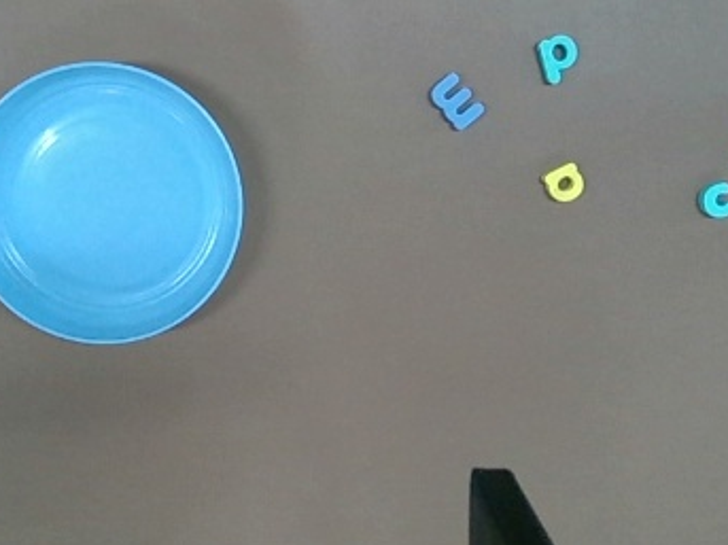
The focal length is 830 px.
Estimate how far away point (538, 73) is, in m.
0.578
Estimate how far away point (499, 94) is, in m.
0.580
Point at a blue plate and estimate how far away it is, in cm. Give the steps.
Location: (98, 200)
Edge pixels: (2, 301), (199, 105)
Size in the image = √((199 - 2)² + (301 - 105)²) = 278 px
Real size ≈ 19.7 cm
Distance = focal length · real size / size in the image = 830 · 19.7 / 278 = 58.8 cm
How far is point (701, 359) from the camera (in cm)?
60.5
